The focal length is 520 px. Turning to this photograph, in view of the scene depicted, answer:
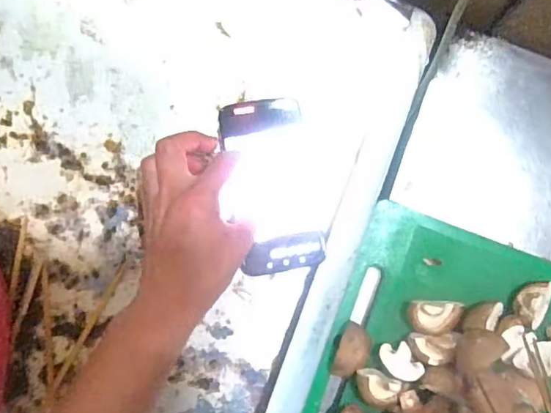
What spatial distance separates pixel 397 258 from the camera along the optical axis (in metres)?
0.56

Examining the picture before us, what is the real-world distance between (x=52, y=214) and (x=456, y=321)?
16.19 inches

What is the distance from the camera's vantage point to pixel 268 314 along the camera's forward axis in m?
0.49

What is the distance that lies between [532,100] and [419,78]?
0.17 meters

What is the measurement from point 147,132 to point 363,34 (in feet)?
0.75

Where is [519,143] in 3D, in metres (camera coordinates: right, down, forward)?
(0.291, -0.075, 0.595)

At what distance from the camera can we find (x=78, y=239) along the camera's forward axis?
0.50 m

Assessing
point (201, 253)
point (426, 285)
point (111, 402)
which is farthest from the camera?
point (426, 285)

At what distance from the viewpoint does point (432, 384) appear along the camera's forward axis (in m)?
0.52

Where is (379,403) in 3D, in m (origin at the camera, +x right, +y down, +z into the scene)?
(0.106, 0.201, 0.522)

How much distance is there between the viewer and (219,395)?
483 mm

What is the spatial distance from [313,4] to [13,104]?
11.76 inches

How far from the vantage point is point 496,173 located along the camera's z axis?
1.989 ft

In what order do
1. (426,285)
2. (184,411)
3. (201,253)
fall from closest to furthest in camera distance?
(201,253) < (184,411) < (426,285)

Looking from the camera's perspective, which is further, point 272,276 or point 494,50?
point 494,50

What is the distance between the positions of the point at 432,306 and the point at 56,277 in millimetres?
365

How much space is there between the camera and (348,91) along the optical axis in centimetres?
50.4

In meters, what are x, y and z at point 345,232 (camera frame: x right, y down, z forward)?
(0.068, 0.025, 0.497)

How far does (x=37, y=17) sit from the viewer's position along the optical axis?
20.29 inches

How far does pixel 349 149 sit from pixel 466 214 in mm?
206

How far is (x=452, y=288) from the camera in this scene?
0.56 meters

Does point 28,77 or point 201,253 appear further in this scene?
point 28,77

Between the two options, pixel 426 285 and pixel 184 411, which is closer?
pixel 184 411
